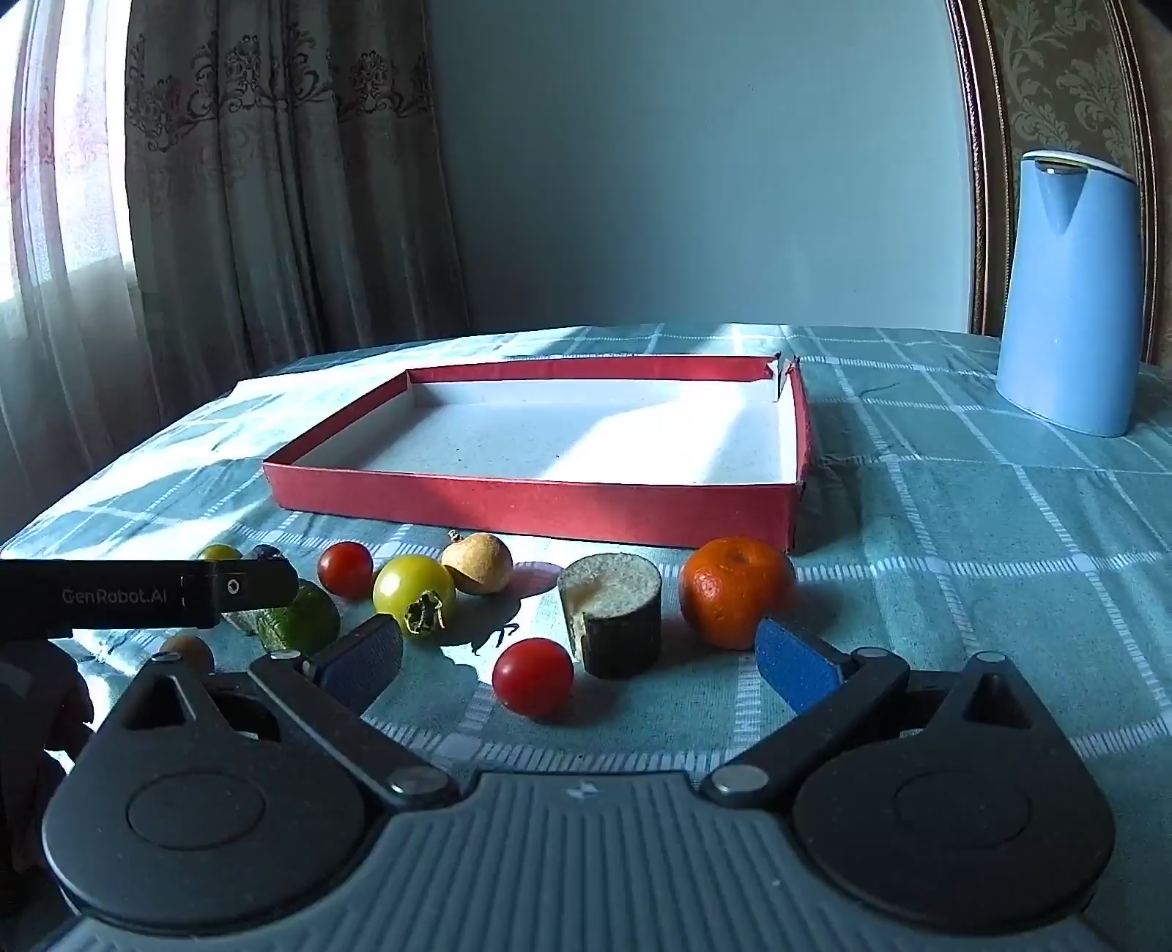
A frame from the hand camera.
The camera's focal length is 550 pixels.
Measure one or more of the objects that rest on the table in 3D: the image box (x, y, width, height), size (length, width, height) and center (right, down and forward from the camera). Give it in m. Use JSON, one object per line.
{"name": "red cherry tomato", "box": [492, 638, 82, 81], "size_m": [0.025, 0.017, 0.020], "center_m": [-0.016, 0.068, 0.170]}

